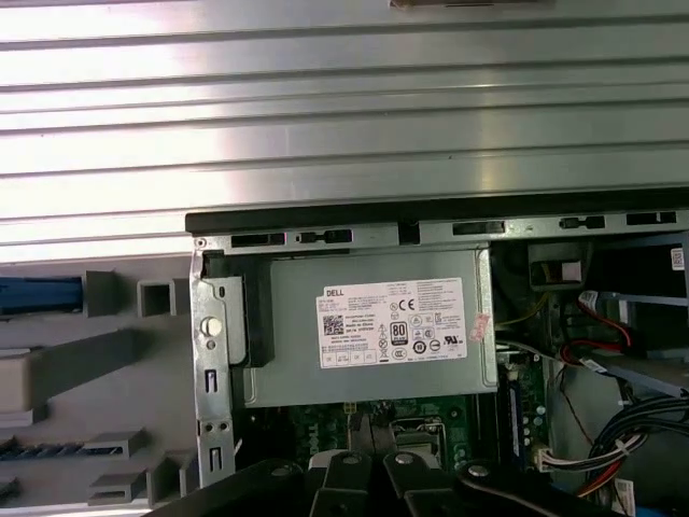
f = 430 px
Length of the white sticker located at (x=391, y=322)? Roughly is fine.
8cm or so.
